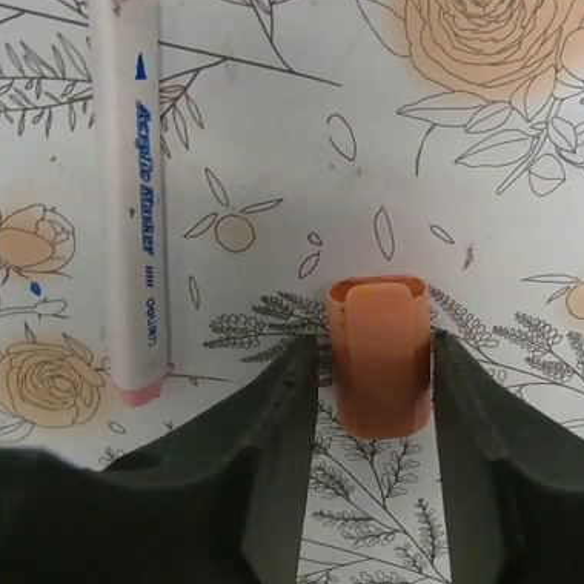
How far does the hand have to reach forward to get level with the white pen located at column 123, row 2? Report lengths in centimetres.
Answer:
2.9
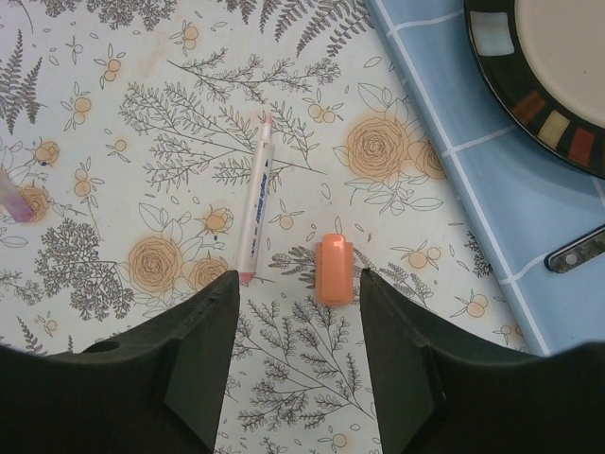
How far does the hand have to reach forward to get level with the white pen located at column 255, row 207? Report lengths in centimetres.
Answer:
8.5
